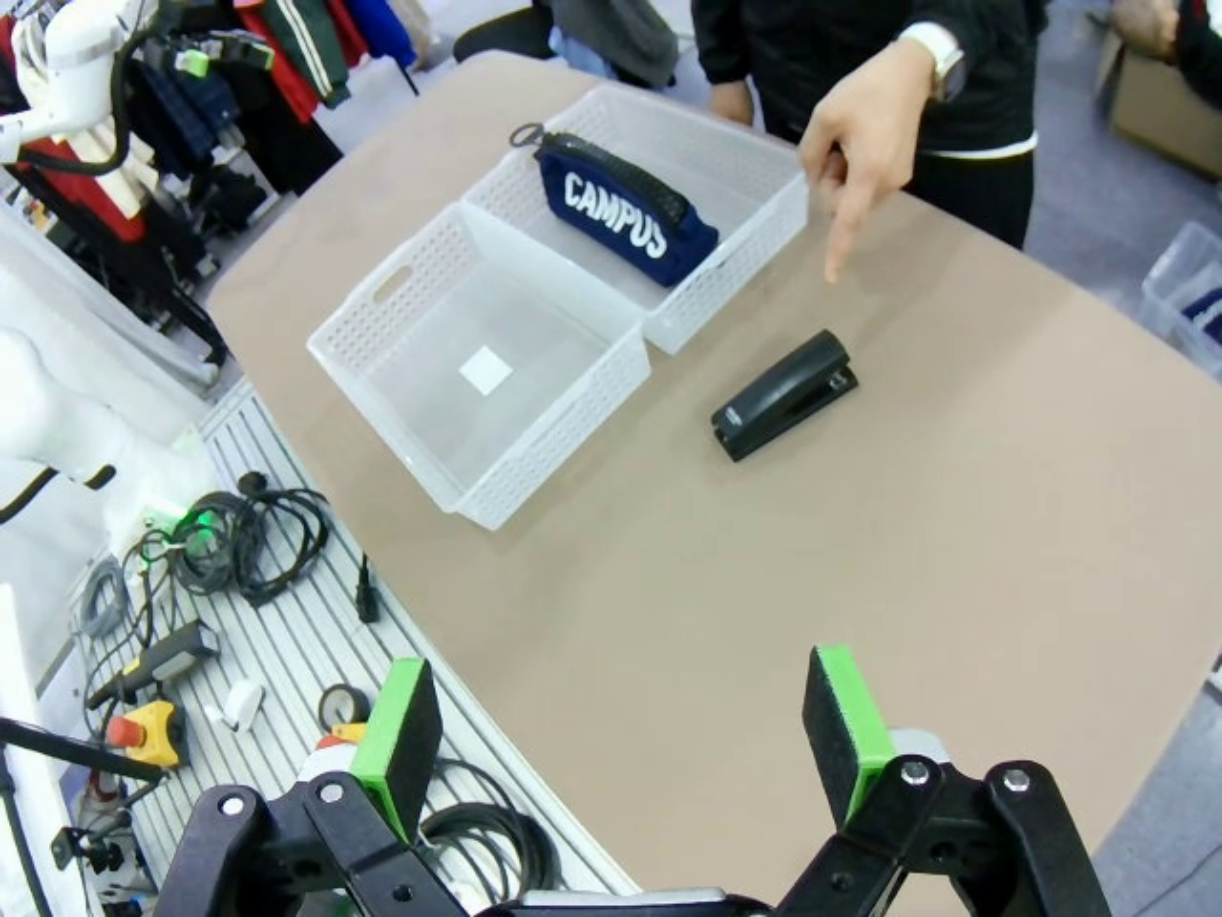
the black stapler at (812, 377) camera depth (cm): 49
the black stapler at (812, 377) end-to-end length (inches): 4
